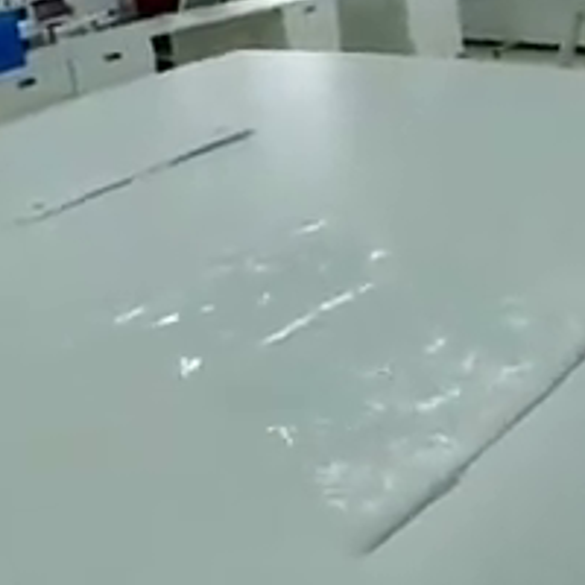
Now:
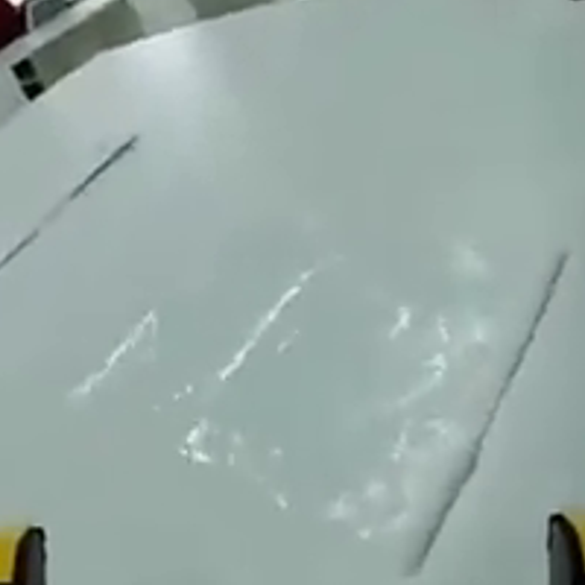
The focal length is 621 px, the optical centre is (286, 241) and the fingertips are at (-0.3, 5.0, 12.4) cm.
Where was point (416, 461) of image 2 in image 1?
[406, 462]
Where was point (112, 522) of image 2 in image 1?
[105, 440]
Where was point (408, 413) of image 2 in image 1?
[415, 420]
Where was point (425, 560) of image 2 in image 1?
[379, 547]
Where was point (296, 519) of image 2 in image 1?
[282, 480]
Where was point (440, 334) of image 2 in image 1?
[465, 366]
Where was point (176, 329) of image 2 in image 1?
[228, 296]
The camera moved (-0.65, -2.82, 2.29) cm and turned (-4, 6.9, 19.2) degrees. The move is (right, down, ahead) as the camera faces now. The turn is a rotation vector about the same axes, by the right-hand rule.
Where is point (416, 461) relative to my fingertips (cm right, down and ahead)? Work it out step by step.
In image 1: (406, 462)
Lens distortion: noticeable, but triangulation still works here
Without the rotation = (406, 462) rotated by (4, -6.9, -19.2) degrees = (385, 374)
Shift in y = 374 - 461 = -87 px
Pixels from centre = 374 - 241 = 133 px
Depth = (focal length · move down - pixels from centre · move ahead) / shift = (621 · (-2.82) - 133 · 2.29) / (-87) = (-1751.22 - 304.57) / (-87) = -2055.79 / (-87) = 23.6 cm
Right of the camera ≈ 5.3 cm
Down from the camera ≈ 8.9 cm
From the fingertips = (right, down, depth) - fingertips = (5.3, 8.9, 23.6) - (-0.3, 5.0, 12.4) = (5.6, 3.9, 11.2) cm
If I closed now, would that point be between the fingertips? no
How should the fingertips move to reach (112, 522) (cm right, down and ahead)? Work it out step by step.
In image 1: (105, 440)
Lens distortion: too large to triangulate
Depth by eye ≈ 25.9 cm
Right of the camera ≈ -8.1 cm
Down from the camera ≈ 13.0 cm
From the fingertips = (right, down, depth) - fingertips = (-8.1, 13.0, 25.9) - (-0.3, 5.0, 12.4) = (-7.8, 8.0, 13.5) cm
If I closed now, would that point be between the fingertips? no
